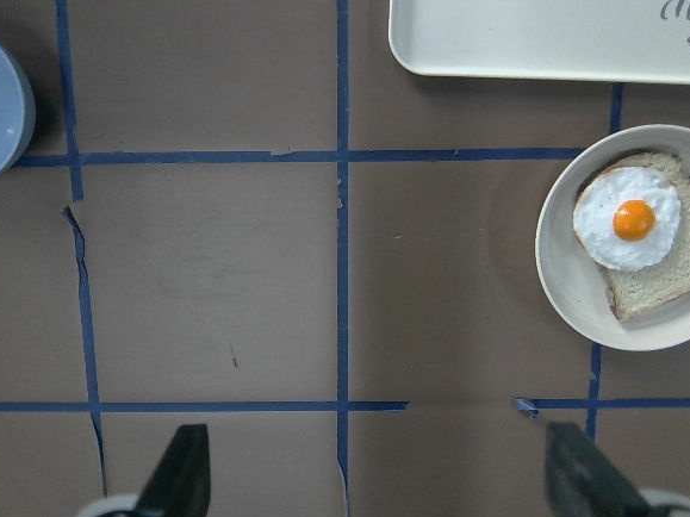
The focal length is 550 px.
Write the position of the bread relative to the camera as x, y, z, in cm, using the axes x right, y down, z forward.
[27.2, 5.0, 49.4]

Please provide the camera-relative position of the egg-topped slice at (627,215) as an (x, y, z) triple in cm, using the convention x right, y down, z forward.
[25.1, -1.9, 46.8]

